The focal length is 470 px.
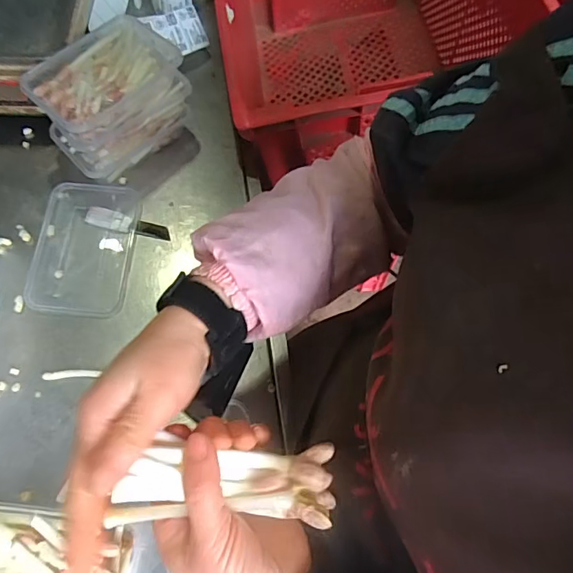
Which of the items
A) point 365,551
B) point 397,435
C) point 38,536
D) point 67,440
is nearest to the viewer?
point 397,435

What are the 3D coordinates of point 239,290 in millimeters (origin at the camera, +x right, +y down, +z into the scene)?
(-32, 1, 303)

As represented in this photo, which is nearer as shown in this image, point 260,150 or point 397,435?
point 397,435

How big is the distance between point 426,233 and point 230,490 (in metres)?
0.181

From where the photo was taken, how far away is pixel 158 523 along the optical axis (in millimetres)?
281

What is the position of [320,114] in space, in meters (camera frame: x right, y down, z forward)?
(0.039, -0.213, 0.567)

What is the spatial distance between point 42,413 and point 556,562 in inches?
17.90

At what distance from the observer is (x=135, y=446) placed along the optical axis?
0.243 meters

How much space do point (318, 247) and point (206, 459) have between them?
0.487ft

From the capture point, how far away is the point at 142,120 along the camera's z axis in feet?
1.787

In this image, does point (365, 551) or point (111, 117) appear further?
point (111, 117)

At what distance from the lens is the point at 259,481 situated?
0.284 meters

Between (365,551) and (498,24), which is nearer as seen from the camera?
(365,551)

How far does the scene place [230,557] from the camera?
0.848 ft

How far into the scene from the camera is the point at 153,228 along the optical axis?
0.571 metres

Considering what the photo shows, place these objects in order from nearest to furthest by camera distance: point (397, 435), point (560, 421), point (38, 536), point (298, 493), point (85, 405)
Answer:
point (560, 421) < point (397, 435) < point (85, 405) < point (298, 493) < point (38, 536)

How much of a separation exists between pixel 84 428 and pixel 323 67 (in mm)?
947

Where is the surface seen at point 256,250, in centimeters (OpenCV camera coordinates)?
(-2.1, -2.5, 30.5)

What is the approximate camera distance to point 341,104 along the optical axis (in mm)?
562

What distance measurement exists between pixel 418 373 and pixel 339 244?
0.444 feet

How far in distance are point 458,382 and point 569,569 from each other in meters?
0.067

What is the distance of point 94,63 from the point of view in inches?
19.58

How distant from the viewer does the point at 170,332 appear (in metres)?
0.277
